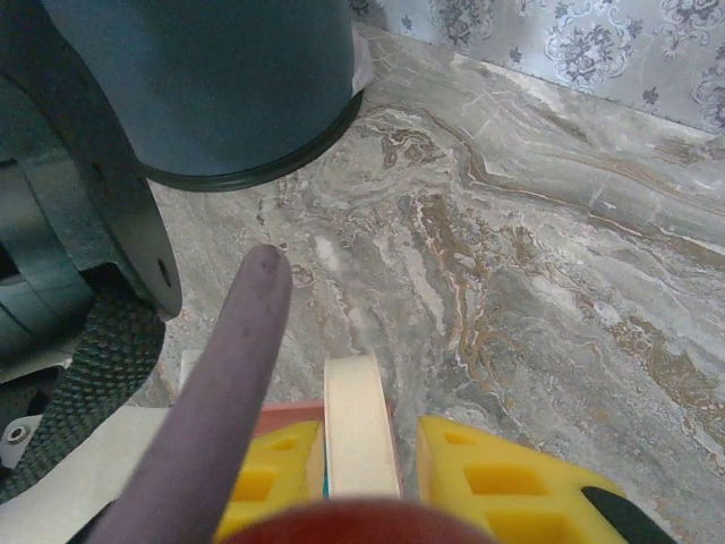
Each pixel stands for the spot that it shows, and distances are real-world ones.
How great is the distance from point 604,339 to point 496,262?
0.081 m

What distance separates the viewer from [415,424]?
251 mm

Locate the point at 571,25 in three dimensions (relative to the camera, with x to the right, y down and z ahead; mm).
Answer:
(165, -196, 348)

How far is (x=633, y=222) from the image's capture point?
1.004 feet

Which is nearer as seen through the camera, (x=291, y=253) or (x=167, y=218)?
(x=291, y=253)

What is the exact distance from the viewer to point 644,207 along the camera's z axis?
0.311 metres

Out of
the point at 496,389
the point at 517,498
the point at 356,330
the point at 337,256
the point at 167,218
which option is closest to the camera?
the point at 517,498

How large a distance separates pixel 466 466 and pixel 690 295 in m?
0.277

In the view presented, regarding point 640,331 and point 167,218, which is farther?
point 167,218

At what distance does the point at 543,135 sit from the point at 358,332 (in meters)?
0.225

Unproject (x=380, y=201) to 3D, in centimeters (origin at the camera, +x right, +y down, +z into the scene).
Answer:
(1.2, -5.5, 34.0)

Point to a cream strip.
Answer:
(360, 425)

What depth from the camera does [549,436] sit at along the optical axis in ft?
0.786

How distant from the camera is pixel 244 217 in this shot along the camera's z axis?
346mm

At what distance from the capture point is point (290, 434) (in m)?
0.084

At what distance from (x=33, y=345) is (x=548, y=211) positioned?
31.7 cm

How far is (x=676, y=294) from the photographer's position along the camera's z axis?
0.275 meters

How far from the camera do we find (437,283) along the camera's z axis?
297 mm
